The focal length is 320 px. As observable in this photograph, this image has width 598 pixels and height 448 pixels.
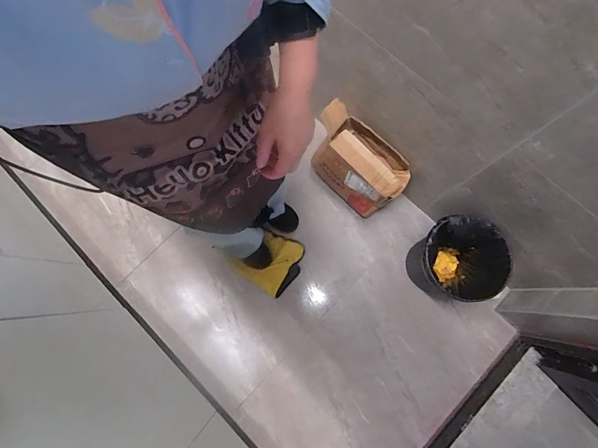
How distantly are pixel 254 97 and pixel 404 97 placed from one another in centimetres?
44.3

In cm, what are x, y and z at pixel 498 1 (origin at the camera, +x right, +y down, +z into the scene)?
(29.8, -33.2, 48.1)

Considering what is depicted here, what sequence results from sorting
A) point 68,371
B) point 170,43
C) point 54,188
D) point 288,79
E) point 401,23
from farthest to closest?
point 54,188 → point 68,371 → point 401,23 → point 288,79 → point 170,43

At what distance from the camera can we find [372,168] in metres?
0.975

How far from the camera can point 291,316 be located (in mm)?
1092

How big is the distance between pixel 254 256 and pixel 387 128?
0.599m

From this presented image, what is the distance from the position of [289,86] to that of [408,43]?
1.397 ft

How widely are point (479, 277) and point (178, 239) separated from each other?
1.000 metres

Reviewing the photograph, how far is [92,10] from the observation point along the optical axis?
17.1 cm

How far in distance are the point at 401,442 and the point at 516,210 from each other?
2.492 ft

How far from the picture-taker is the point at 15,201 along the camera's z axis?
1.246 metres

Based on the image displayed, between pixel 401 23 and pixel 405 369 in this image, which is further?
pixel 405 369

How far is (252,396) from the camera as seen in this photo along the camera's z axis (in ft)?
3.414

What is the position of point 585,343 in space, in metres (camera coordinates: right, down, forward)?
(0.729, 0.303, 0.819)

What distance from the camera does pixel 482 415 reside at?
100.7cm

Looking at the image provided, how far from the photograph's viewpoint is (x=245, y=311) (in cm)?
110.0

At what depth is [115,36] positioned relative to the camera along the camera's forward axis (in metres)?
0.189

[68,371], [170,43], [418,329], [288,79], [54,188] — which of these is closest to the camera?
[170,43]

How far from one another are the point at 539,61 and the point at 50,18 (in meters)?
0.613

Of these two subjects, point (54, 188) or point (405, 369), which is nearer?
point (405, 369)

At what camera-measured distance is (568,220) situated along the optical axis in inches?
27.09

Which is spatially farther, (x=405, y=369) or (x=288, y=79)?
(x=405, y=369)

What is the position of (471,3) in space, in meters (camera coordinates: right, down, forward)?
(0.276, -0.353, 0.516)
